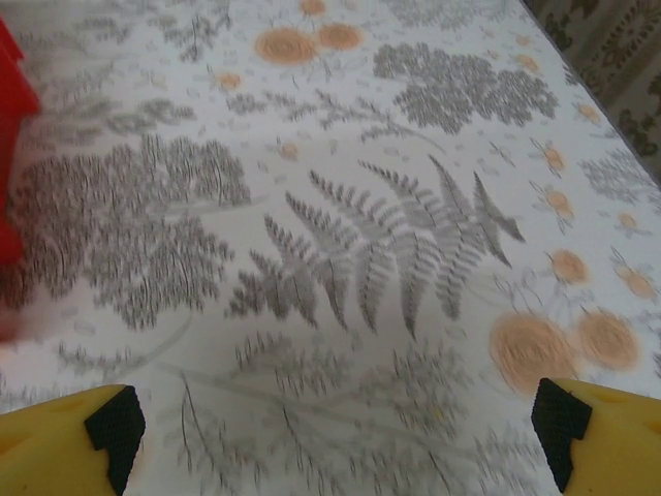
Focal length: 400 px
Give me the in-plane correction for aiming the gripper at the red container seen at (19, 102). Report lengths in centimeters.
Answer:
left by 15.9 centimeters, up by 5.3 centimeters
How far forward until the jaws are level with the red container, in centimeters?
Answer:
14.6 centimeters
